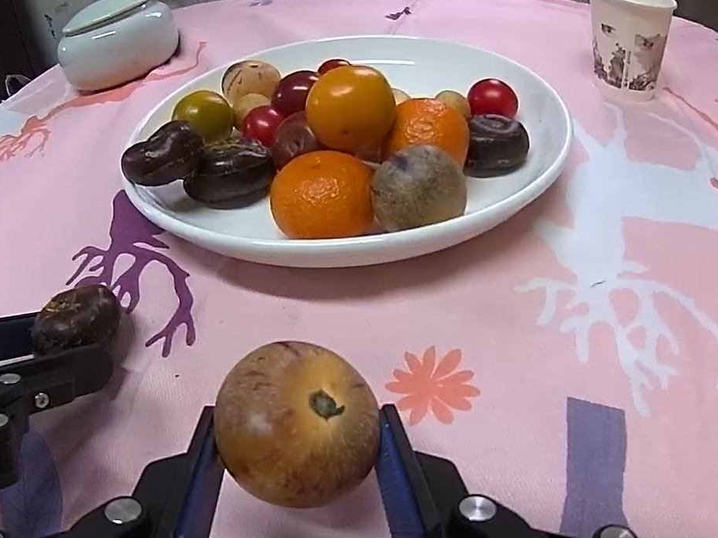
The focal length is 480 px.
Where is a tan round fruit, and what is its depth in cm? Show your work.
Pixel: (293, 413)
Edges: (213, 424), (379, 424)
Size in the image = 379 − 213 = 166 px
Real size ≈ 3.8 cm
Distance = focal length × real size ÷ size in the image = 480 × 3.8 ÷ 166 = 11.0 cm
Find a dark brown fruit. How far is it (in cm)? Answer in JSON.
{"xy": [85, 314], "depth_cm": 17.6}
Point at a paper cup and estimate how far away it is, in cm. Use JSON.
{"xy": [631, 19], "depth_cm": 22.8}
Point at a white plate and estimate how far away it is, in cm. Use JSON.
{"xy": [415, 65], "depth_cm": 31.4}
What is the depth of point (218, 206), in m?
0.25
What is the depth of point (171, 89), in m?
0.40
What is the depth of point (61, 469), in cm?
16.4
